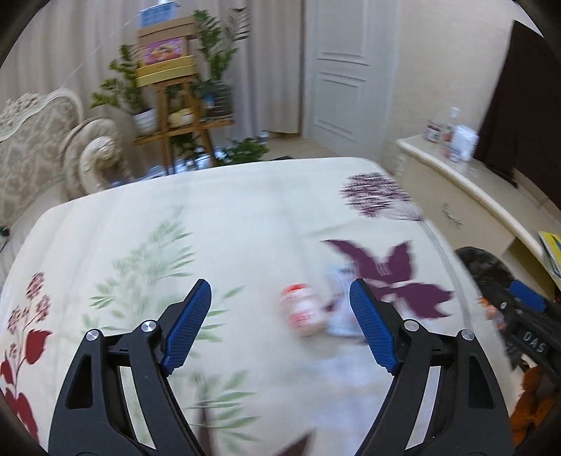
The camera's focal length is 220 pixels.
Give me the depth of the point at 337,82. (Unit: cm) 146.3 centimeters
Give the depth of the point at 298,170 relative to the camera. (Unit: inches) 13.2 inches
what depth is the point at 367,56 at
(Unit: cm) 111.5 centimeters
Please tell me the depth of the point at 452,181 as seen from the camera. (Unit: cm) 64.9 centimeters
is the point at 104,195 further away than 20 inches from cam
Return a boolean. false
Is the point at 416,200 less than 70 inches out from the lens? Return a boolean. true
